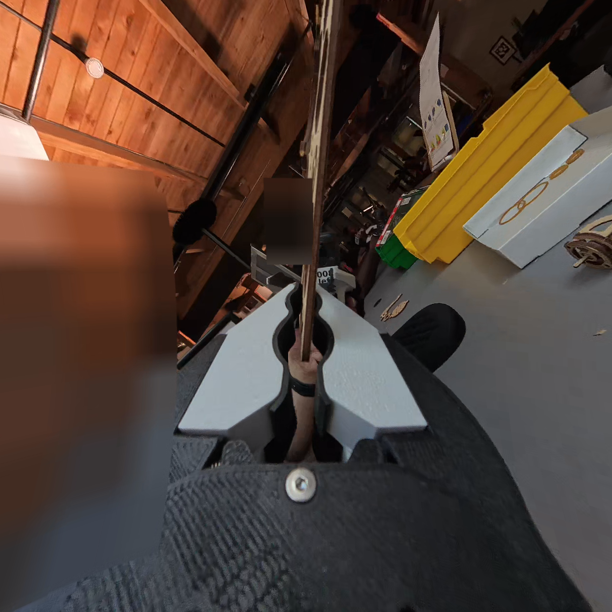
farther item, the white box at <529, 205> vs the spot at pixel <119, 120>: The spot at pixel <119, 120>
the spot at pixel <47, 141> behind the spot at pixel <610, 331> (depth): 1776 millimetres
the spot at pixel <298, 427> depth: 359 millimetres
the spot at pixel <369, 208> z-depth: 4964 millimetres
